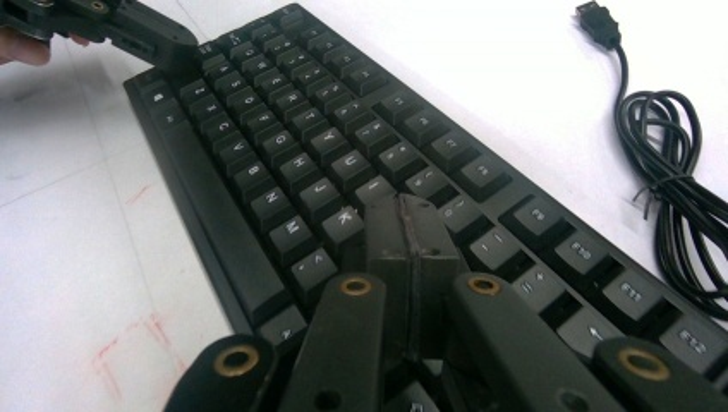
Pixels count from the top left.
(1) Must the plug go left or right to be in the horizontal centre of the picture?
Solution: left
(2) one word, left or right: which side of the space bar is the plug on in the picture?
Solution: right
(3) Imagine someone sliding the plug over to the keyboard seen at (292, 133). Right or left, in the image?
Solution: left
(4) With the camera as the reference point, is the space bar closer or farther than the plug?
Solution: closer
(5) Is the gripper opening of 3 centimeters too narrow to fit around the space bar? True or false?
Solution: False
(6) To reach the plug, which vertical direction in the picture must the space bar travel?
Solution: up
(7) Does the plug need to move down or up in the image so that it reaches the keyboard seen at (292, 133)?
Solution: down
